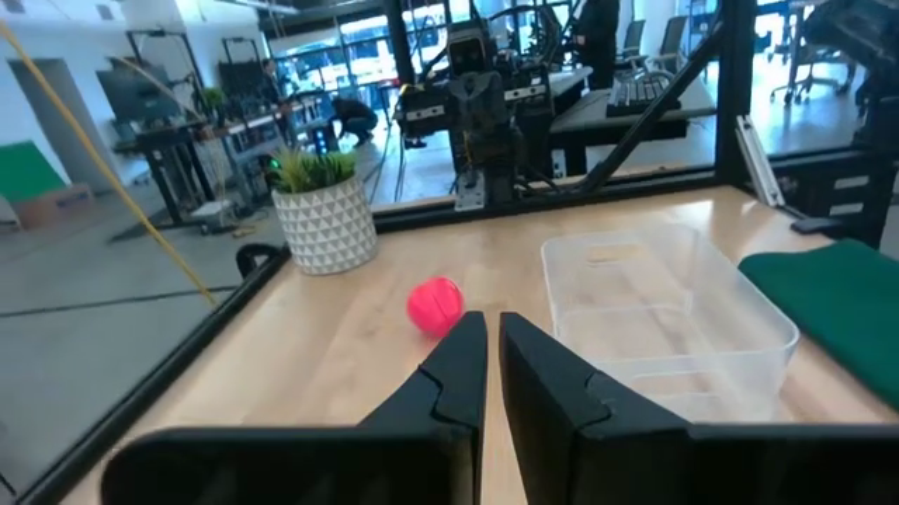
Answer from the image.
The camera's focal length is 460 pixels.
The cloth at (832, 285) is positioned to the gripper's right.
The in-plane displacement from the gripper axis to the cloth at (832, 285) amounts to 32.8cm right and 10.6cm down.
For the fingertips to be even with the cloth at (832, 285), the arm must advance 27.4cm.
